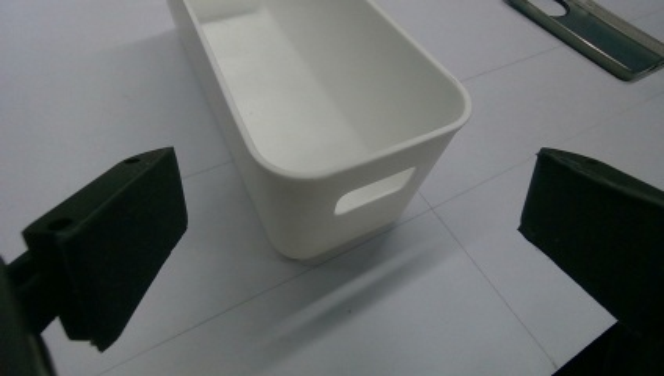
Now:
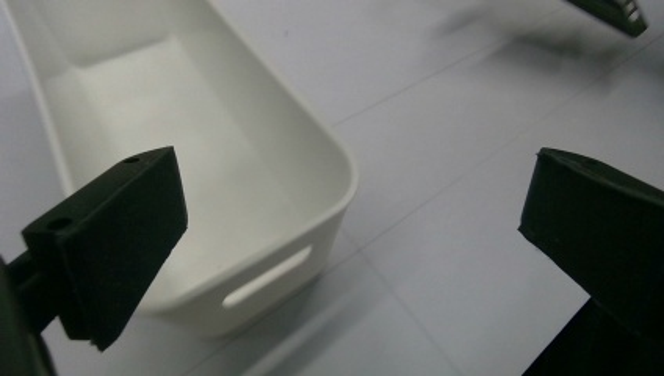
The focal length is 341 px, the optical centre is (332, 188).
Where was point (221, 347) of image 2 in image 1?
[301, 273]
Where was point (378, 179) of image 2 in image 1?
[450, 149]
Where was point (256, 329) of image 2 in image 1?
[333, 263]
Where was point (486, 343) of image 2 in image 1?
[555, 308]
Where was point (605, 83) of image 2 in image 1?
out of view
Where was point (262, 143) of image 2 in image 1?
[347, 101]
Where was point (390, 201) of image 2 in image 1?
[462, 170]
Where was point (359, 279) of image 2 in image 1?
[431, 233]
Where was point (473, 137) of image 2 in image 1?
[544, 123]
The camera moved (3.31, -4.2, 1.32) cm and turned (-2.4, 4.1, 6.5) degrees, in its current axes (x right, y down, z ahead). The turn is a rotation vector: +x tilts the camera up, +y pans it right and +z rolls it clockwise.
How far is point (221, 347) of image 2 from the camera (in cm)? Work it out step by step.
In image 1: (301, 273)
Lens distortion: small
Corrected for the turn = (301, 273) rotated by (2.4, -4.1, -6.5) degrees = (286, 263)
Parallax in y = 263 − 347 = -84 px
Pixels from centre = 263 − 188 = 75 px
Depth = (focal length × move down − pixels from centre × move ahead) ÷ parallax = (341 × (-4.2) − 75 × 1.32) ÷ (-84) = (-1432.2 − 99) ÷ (-84) = -1531.2 ÷ (-84) = 18.2 cm
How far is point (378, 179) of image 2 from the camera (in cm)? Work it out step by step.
In image 1: (450, 149)
Lens distortion: small
Corrected for the turn = (450, 149) rotated by (2.4, -4.1, -6.5) degrees = (418, 124)
Parallax in y = 124 − 179 = -55 px
Pixels from centre = 124 − 188 = -64 px
Depth = (focal length × move down − pixels from centre × move ahead) ÷ parallax = (341 × (-4.2) − (-64) × 1.32) ÷ (-55) = (-1432.2 − (-84.48)) ÷ (-55) = -1347.72 ÷ (-55) = 24.5 cm
